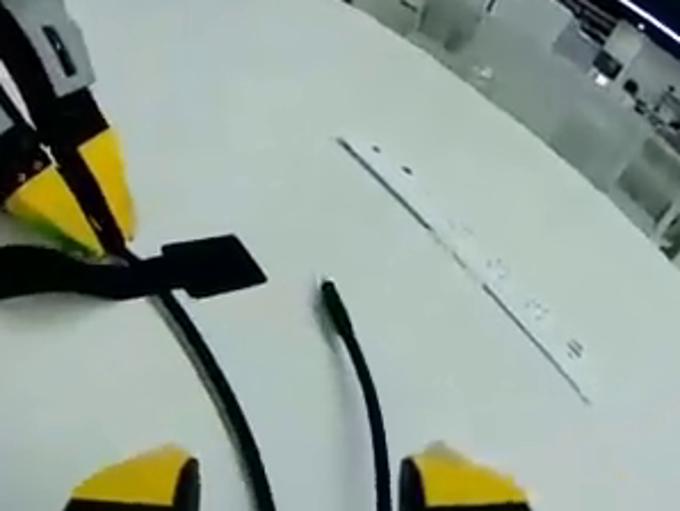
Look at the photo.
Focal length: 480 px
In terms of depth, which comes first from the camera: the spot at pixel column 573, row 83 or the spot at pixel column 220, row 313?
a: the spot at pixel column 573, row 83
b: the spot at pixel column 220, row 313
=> b
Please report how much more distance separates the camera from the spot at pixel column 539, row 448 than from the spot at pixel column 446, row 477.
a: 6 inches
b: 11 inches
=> a
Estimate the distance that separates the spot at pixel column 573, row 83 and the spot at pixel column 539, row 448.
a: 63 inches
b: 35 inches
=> b
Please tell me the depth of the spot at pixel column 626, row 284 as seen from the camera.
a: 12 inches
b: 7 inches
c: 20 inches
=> c
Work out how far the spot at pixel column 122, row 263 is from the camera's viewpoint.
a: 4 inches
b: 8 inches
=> b
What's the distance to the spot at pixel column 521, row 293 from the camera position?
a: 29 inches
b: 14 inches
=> b
